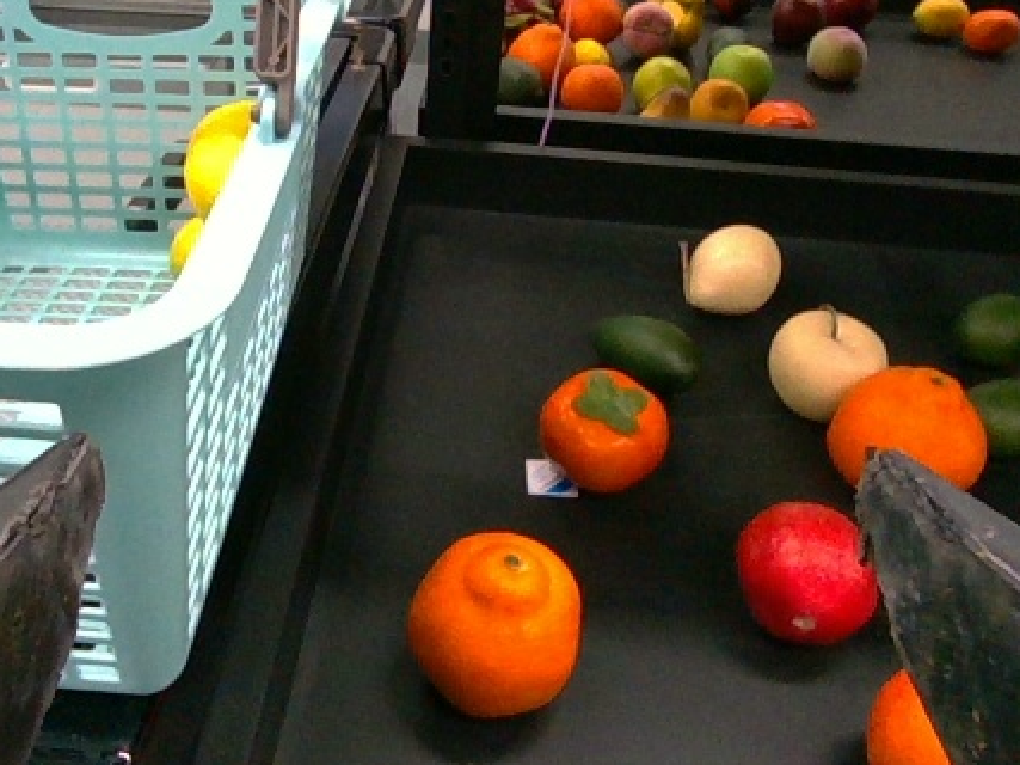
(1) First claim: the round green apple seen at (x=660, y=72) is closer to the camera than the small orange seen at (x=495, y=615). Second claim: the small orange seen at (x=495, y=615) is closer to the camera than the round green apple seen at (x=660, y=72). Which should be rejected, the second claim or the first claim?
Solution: The first claim
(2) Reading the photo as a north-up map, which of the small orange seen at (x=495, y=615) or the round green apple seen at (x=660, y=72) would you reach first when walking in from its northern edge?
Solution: The round green apple
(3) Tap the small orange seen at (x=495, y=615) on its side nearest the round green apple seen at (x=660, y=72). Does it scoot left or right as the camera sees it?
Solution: Left
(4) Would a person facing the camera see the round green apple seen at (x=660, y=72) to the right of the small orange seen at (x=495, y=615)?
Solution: No
